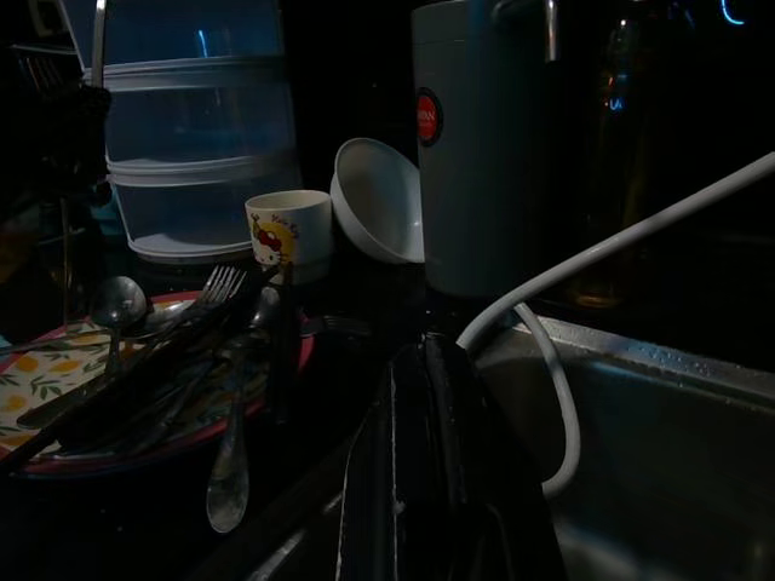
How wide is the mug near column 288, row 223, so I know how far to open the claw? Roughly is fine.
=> I'd put it at 8 cm.
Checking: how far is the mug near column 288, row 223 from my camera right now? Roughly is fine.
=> Around 46 cm.
